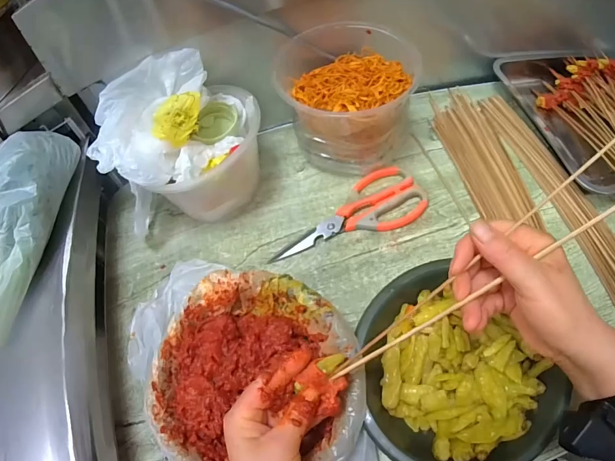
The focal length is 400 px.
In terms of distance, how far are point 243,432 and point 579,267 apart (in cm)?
41.8

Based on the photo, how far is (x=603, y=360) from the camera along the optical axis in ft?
0.69

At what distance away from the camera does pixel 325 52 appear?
531mm

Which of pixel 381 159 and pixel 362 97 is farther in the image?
pixel 381 159

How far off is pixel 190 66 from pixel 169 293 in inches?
10.56

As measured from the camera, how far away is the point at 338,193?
522 mm

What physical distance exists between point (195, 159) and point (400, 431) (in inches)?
14.05

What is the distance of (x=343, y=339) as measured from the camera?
0.35 metres

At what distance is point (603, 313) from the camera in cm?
37.4

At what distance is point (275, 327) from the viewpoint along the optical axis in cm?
38.7

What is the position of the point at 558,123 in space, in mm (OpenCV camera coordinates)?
(395, -190, 545)

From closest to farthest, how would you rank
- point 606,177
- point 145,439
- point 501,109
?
point 145,439
point 606,177
point 501,109

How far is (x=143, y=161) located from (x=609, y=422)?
493 millimetres

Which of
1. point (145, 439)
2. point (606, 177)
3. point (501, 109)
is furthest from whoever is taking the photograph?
point (501, 109)

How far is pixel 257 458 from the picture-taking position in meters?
0.26

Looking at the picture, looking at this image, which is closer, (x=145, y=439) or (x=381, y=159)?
(x=145, y=439)

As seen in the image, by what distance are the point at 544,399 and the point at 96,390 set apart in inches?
18.81

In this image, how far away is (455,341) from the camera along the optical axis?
1.170 ft

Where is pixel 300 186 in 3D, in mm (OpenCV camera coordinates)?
(-9, -59, 538)

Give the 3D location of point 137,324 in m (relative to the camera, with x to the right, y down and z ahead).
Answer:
(-0.198, 0.100, 0.424)

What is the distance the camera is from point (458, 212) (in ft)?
1.56

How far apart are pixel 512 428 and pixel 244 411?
238mm

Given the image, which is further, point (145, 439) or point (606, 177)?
point (606, 177)
